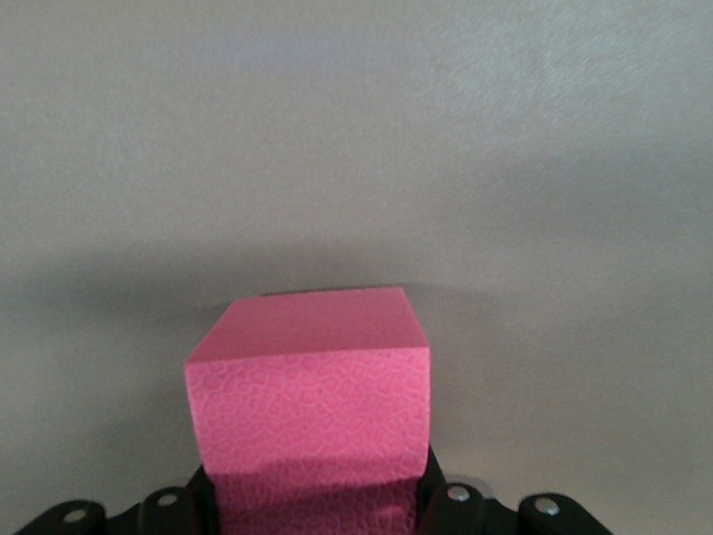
camera-to-red block at pixel x=310, y=407 distance ... 115 millimetres
camera range to the spot at pixel x=661, y=63 ... 168 millimetres
the spot at pixel x=285, y=413 distance from viewpoint ... 116 millimetres
sensor-to-spot at pixel x=392, y=460 distance ... 119 millimetres
measured depth of the spot at pixel x=32, y=203 ... 181 millimetres
Euclidean distance the spot at pixel x=32, y=203 to the spot at pixel x=362, y=58 ... 136 millimetres
range to the spot at pixel x=384, y=181 ... 177 millimetres
the spot at pixel x=362, y=58 depth (from camera) ... 170 millimetres
